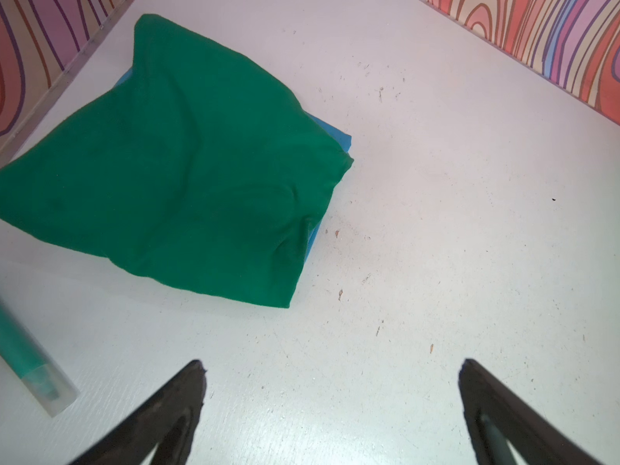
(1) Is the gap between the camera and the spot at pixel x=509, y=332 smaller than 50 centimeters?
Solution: yes
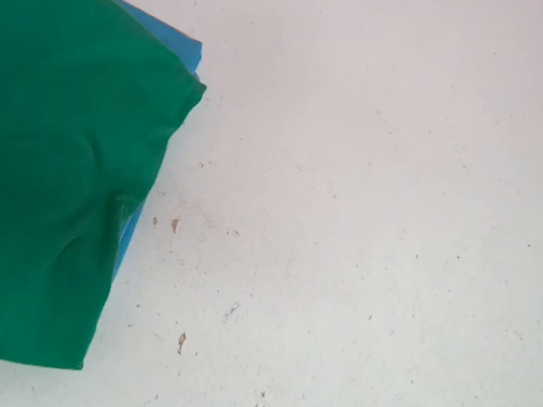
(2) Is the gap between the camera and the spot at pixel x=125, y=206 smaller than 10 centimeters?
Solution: no
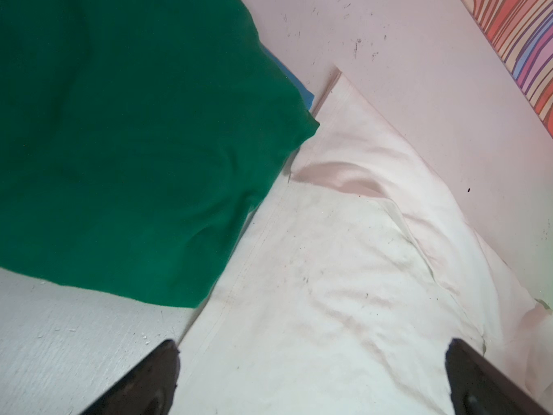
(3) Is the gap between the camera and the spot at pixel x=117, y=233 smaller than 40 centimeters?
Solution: yes
